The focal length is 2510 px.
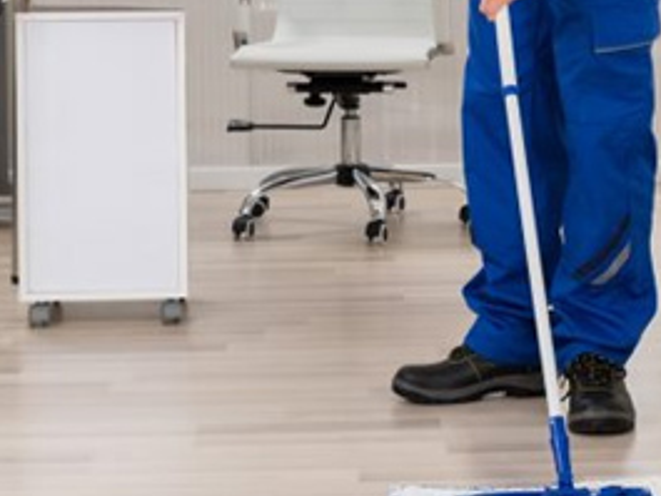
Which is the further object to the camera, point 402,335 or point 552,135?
point 402,335

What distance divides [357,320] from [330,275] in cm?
53

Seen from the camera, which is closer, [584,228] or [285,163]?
[584,228]

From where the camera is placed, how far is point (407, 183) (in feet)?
19.4

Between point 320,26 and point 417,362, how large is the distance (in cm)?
179

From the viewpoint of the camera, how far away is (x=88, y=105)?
14.7 ft

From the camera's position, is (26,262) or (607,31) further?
(26,262)

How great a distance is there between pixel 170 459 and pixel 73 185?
3.55ft

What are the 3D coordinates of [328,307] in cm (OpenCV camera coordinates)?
(0, 11, 477)

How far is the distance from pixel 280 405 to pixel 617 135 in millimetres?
685

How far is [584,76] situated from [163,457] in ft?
2.68

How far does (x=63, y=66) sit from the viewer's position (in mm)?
4472

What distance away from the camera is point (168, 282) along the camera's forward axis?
4.56 metres

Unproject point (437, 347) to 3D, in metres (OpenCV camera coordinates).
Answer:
(0.19, 0.17, 4.37)

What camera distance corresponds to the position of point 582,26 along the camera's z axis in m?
3.61

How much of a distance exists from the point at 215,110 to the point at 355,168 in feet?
2.75

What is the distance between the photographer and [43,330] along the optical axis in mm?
4562

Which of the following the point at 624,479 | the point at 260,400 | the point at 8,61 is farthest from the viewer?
the point at 8,61

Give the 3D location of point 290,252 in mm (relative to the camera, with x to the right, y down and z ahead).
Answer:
(-86, 11, 5449)

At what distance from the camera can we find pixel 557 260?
12.6 feet

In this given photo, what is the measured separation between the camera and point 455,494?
3189 millimetres

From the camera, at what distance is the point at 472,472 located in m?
3.42

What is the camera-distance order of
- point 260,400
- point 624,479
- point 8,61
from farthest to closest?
point 8,61 > point 260,400 > point 624,479
